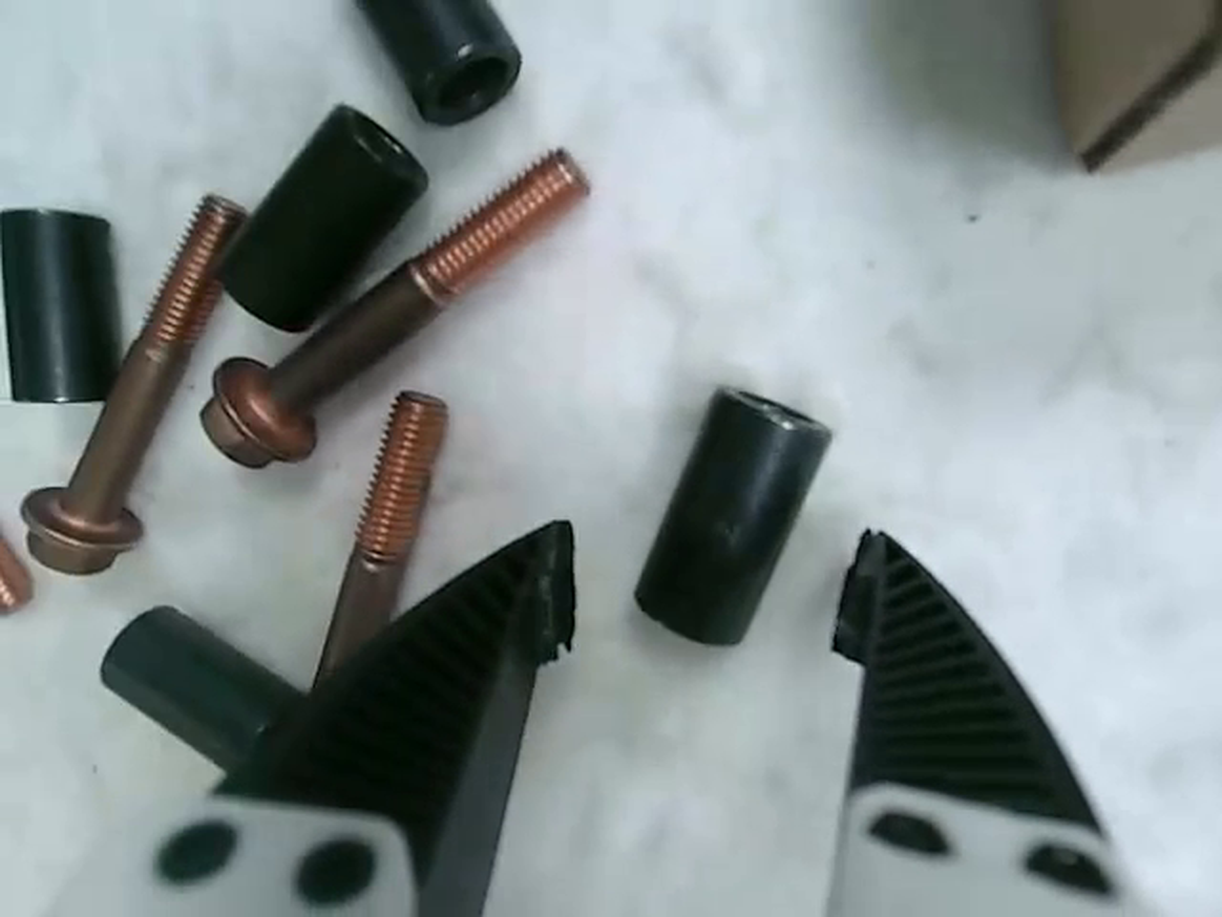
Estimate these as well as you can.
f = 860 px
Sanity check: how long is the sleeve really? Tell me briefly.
4 cm or so.
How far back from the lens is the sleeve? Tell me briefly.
The depth is 13 cm.
